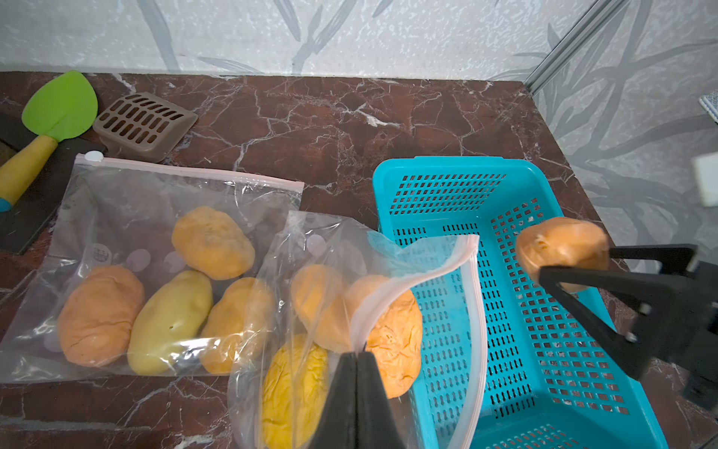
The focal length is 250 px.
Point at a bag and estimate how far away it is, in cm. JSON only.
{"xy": [148, 219], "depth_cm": 31.0}
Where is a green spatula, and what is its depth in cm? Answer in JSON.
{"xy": [61, 109], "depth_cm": 32.8}
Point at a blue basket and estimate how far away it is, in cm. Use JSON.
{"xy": [562, 398], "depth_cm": 32.5}
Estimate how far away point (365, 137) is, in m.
0.45
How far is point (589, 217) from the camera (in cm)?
51.0
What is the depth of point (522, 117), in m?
0.58
